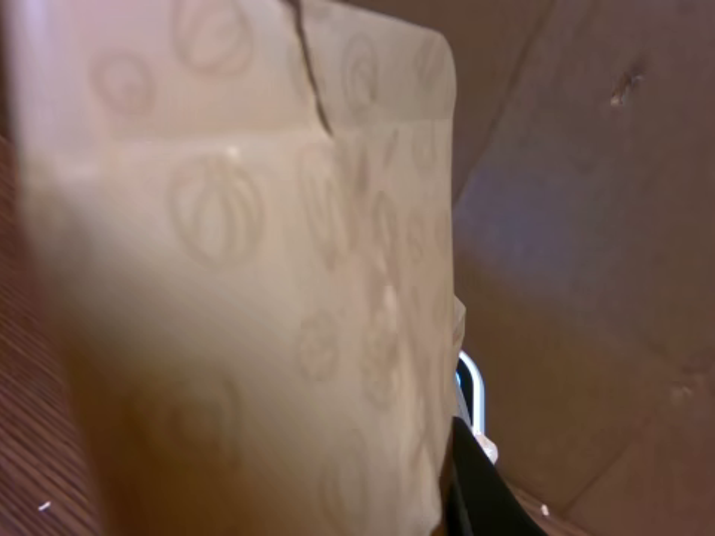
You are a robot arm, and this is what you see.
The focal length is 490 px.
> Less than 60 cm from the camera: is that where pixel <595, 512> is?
yes
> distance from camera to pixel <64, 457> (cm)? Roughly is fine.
23 cm
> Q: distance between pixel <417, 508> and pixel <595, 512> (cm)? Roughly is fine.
28 cm
